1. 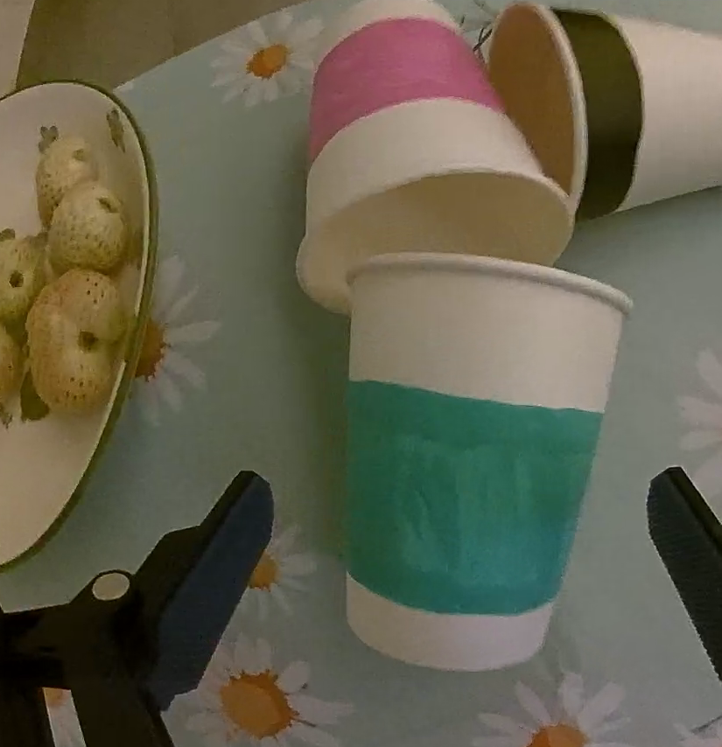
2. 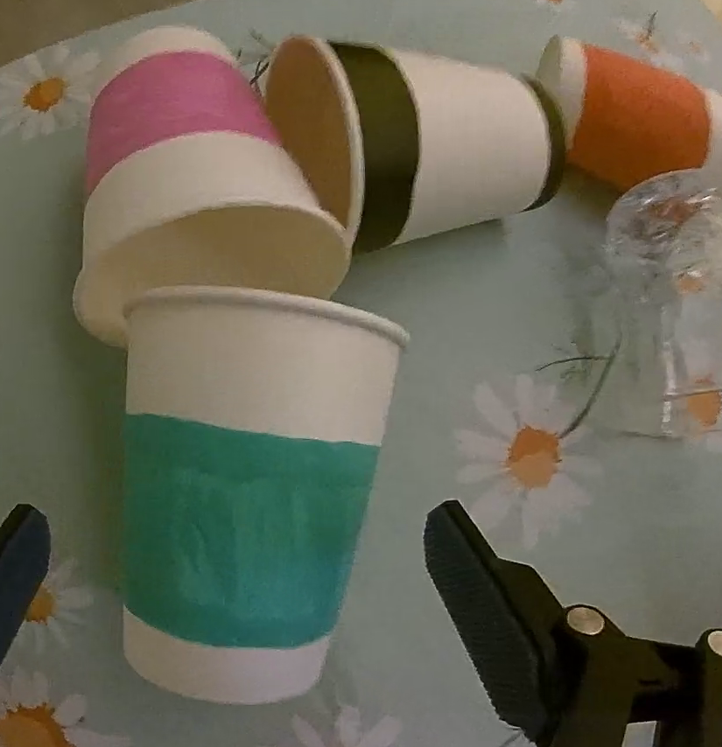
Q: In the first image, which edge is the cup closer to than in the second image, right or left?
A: Right.
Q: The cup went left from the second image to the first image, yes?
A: No.
